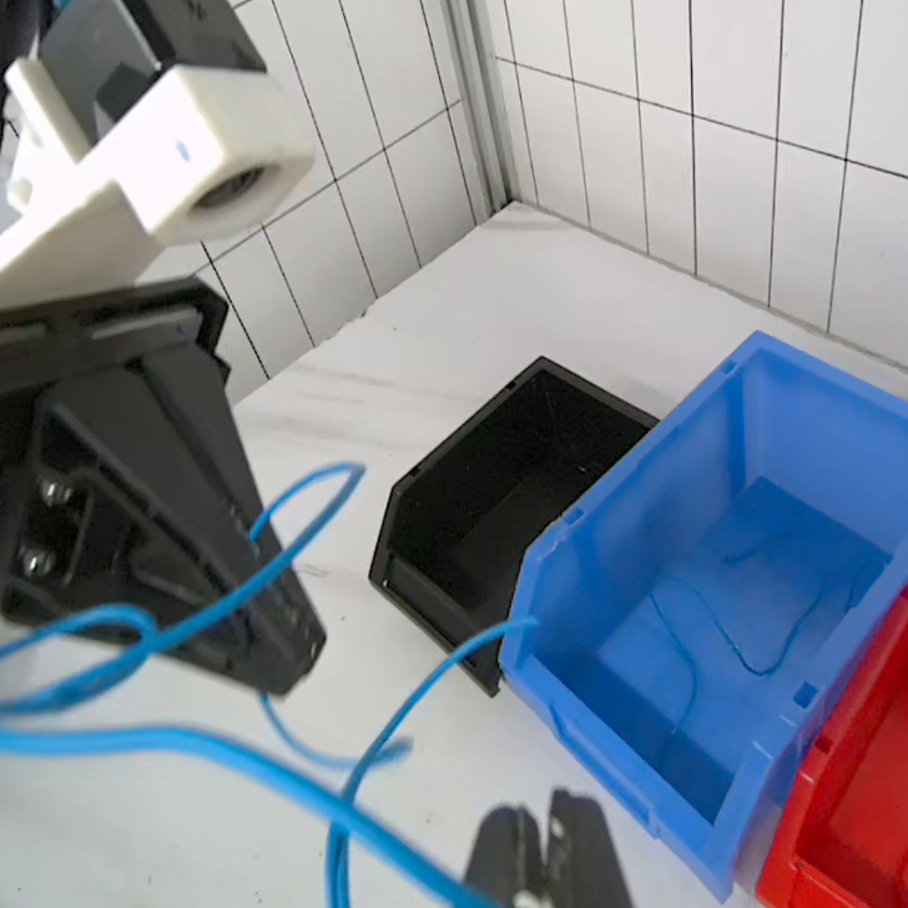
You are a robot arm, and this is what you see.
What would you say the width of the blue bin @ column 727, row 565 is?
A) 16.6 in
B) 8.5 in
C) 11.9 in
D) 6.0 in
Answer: D
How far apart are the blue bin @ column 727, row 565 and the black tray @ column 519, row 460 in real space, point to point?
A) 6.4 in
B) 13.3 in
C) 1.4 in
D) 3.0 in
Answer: A
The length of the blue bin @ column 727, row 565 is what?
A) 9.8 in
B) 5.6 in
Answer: A
